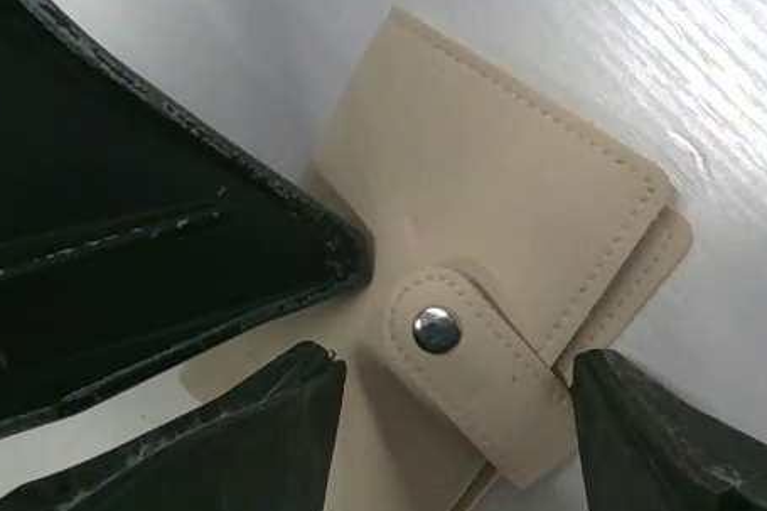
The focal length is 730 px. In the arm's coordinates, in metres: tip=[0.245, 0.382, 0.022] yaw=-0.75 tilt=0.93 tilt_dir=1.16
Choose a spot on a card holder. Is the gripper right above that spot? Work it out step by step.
Card holder: pixel (499, 196)
Spot straight below the gripper: (465, 362)
Offset right in the image ≈ 0.005 m
Offset up in the image ≈ 0.036 m
Image right, in the arm's axes = (cos(yaw), sin(yaw)) = (cos(-0.75), sin(-0.75)) = (0.732, -0.682)
Image up, in the arm's axes = (-sin(yaw), cos(yaw)) = (0.682, 0.732)
Move = offset right × image right + offset up × image up = 0.005 × (0.732, -0.682) + 0.036 × (0.682, 0.732) = (0.028, 0.023) m
New position = tip + move = (0.245, 0.382) + (0.028, 0.023) = (0.273, 0.405) m
Distance to move = √(0.028² + 0.023²) = 0.036 m
Lined up (within 0.02 m)? 0.036 ≥ 0.02, so no
